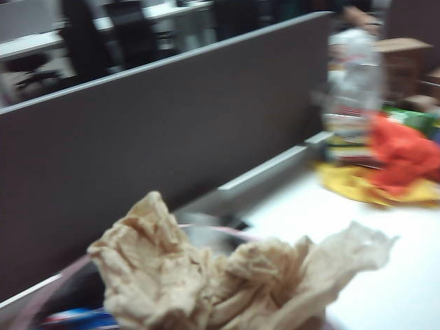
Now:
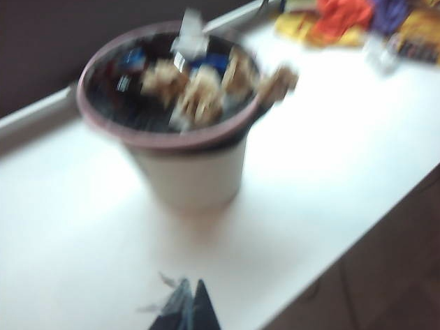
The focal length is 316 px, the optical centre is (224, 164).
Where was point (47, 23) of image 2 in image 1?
[32, 207]
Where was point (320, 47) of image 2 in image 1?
[384, 205]
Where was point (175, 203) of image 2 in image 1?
out of view
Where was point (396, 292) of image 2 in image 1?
out of view
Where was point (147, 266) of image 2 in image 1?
out of view
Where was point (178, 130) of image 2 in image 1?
out of view
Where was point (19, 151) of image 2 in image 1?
out of view
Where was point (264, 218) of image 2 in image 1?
out of view
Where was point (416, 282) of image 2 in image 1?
out of view
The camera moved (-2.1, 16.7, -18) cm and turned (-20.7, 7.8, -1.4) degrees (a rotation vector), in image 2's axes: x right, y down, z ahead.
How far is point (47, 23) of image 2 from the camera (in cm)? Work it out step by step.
In image 1: (32, 207)
Lens distortion: small
With the camera's turn undone = (32, 207) rotated by (20.7, -7.8, 1.4) degrees = (-37, 84)
Shift in x = -37 - 47 = -84 px
Pixels from centre = -37 - 224 = -261 px
Depth = (focal length * move right - pixels from centre * move ahead) / shift = (316 * (-2.1) - (-261) * (-18)) / (-84) = (-663.6 - 4698) / (-84) = -5361.6 / (-84) = 63.8 cm
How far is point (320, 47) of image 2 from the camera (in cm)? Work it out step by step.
In image 1: (384, 205)
Lens distortion: small
With the camera's turn undone = (384, 205) rotated by (20.7, -7.8, 1.4) degrees = (335, 93)
Shift in y = 93 - 47 = 46 px
Pixels from centre = 93 - 164 = -71 px
Depth = (focal length * move down - pixels from centre * move ahead) / shift = (316 * 16.7 - (-71) * (-18)) / 46 = (5277.2 - 1278) / 46 = 3999.2 / 46 = 86.9 cm
